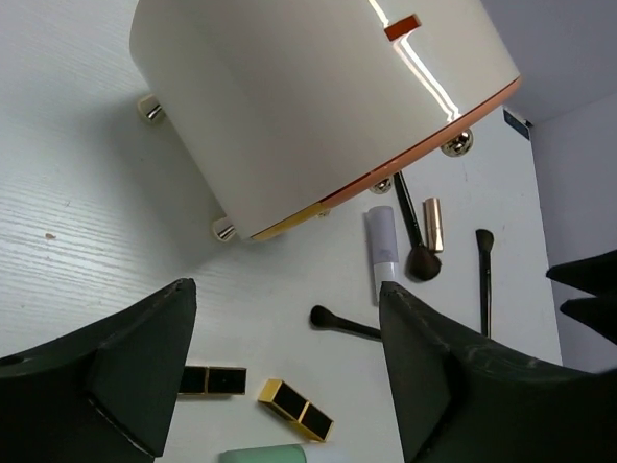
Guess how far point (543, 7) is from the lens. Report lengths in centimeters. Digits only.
69.5

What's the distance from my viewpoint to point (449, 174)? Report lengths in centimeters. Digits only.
67.6

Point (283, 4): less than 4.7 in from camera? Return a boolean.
false

